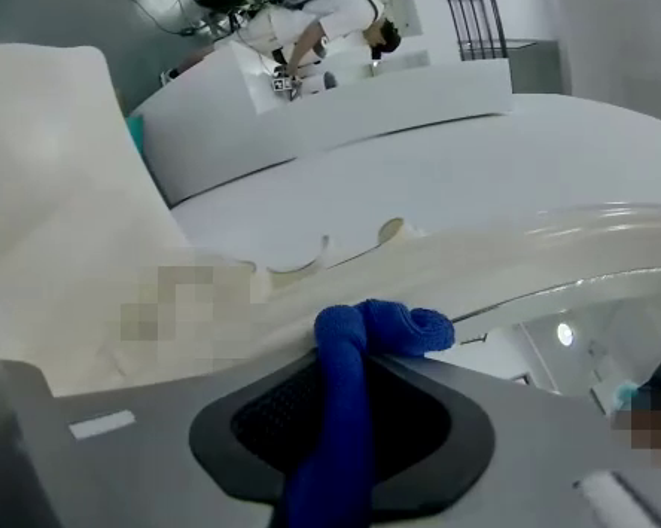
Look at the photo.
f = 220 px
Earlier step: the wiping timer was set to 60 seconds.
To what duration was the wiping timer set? The wiping timer was set to 60 seconds.
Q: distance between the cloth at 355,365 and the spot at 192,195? 139.0 cm
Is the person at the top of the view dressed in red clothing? No, the clothing is white.
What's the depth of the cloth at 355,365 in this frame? 9.7 cm
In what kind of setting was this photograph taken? An indoor room with white furnishings.
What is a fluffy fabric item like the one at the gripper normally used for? It is normally used for wiping or drying surfaces.
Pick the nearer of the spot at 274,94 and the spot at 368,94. the spot at 368,94
